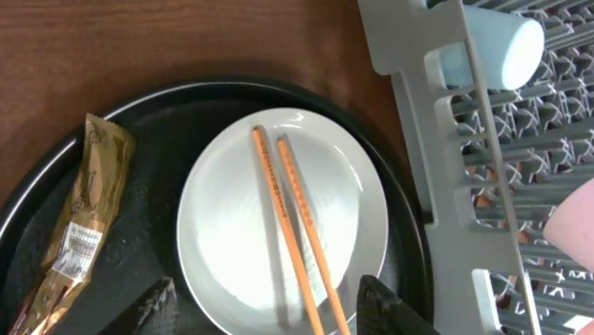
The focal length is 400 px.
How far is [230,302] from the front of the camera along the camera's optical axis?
0.305m

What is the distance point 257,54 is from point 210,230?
154 mm

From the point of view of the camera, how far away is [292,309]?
32.9 cm

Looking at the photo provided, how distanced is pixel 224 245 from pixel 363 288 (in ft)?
0.751

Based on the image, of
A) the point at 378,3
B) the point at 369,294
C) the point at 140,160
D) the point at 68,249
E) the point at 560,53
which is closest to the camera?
the point at 369,294

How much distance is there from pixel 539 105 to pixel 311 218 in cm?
35.0

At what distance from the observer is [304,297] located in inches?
12.48

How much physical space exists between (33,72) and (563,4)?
62.0 cm

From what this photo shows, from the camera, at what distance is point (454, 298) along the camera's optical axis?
14.88 inches

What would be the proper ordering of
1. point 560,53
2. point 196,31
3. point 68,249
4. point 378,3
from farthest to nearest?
point 560,53 > point 378,3 > point 196,31 > point 68,249

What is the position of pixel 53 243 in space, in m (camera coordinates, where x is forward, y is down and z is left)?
(0.237, 0.047, 0.151)

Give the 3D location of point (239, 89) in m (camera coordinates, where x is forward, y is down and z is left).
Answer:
(0.309, -0.061, 0.046)

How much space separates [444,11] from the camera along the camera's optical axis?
13.00 inches

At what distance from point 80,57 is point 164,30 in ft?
0.217

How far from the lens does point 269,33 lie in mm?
350

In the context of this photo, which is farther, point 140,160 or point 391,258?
point 391,258

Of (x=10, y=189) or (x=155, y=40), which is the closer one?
(x=10, y=189)

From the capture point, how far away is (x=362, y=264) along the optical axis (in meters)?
0.360

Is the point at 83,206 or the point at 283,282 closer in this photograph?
the point at 83,206

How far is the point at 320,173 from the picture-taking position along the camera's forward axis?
354mm

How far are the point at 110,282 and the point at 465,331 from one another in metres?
0.308

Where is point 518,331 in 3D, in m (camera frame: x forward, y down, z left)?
(0.353, 0.139, -0.187)

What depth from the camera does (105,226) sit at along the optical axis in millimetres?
240
